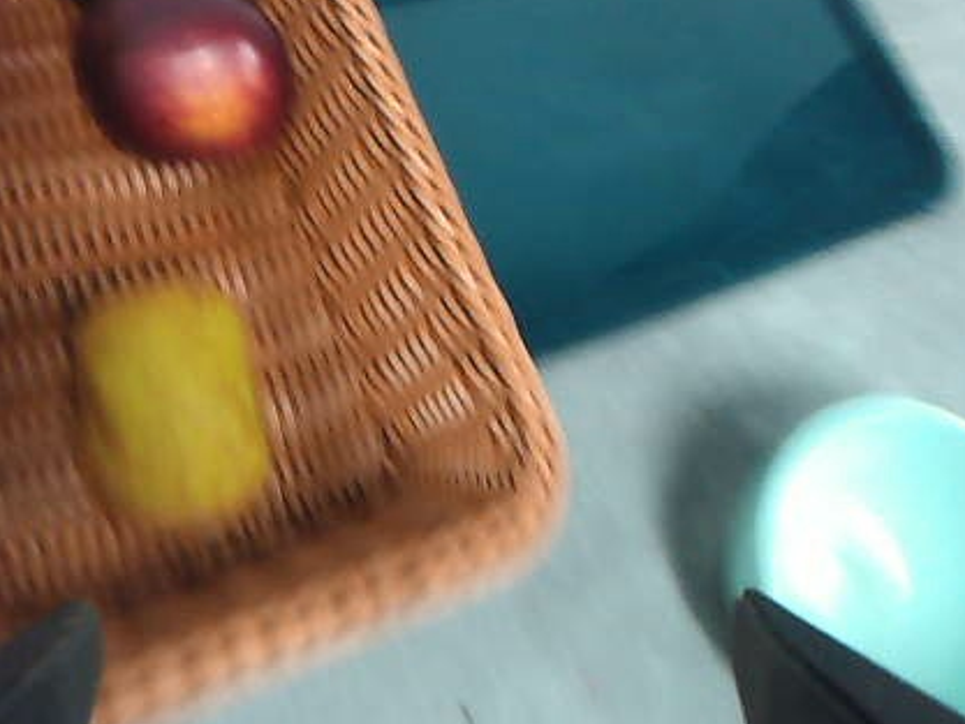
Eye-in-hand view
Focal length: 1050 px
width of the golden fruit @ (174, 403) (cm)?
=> about 5.0 cm
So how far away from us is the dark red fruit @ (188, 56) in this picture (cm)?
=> about 31.0 cm
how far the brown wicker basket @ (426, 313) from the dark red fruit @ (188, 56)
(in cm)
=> about 10.4 cm
